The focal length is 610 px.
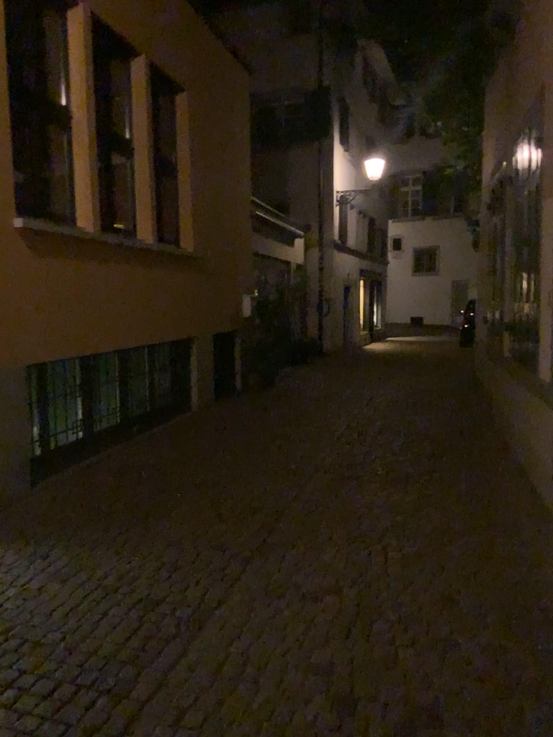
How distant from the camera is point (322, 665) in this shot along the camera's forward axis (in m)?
2.58

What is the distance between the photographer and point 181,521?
422cm

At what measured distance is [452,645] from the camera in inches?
106

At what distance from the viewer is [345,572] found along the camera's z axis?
3414mm

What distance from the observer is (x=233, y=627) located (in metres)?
2.89

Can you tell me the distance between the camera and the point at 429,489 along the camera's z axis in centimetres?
477

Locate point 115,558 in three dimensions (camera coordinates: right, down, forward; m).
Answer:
(-0.94, 1.17, 3.61)

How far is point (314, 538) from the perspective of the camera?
391 centimetres

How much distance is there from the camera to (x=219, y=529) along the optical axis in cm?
408

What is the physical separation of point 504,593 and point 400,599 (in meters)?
0.53

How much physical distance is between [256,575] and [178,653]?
80 cm

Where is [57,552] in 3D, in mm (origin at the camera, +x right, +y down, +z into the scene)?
(-1312, 1159, 3684)

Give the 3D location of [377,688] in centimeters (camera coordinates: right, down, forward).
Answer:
(40, 130, 242)

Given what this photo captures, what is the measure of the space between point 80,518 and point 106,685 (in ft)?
6.18

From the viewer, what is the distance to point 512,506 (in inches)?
169
